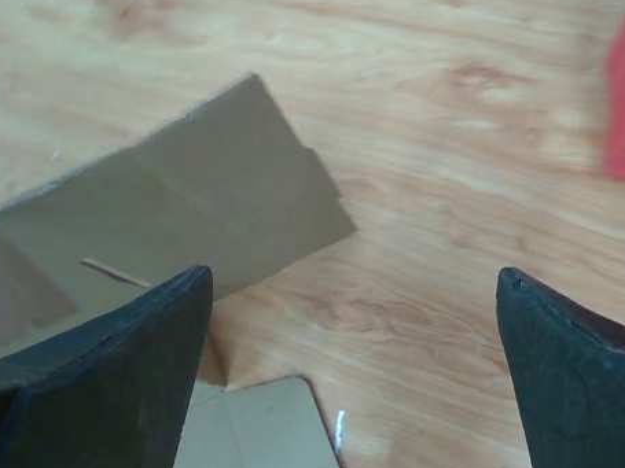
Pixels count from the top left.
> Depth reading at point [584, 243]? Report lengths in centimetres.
32.3 cm
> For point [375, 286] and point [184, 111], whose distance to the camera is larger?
Point [184, 111]
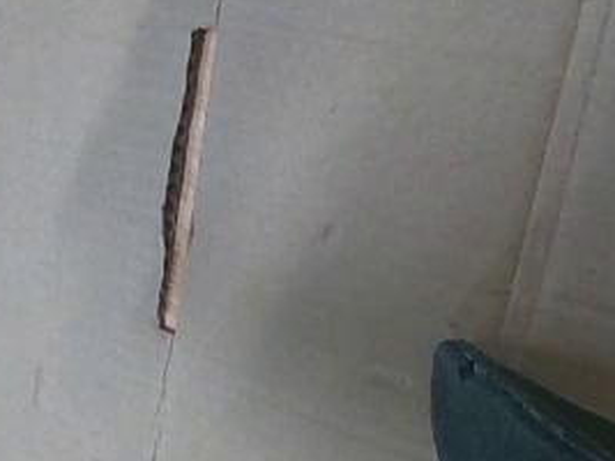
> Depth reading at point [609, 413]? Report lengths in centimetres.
14.8 cm
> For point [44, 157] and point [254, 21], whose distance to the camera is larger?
Point [44, 157]
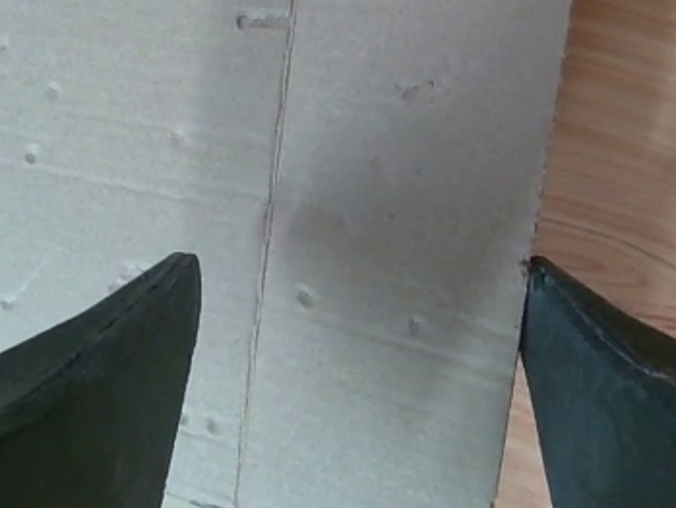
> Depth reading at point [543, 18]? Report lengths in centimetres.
13.4 cm
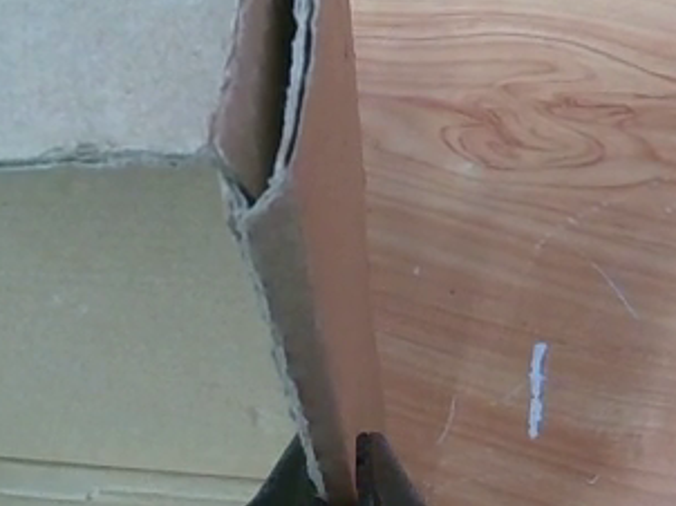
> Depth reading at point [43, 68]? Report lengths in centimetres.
8.6 cm
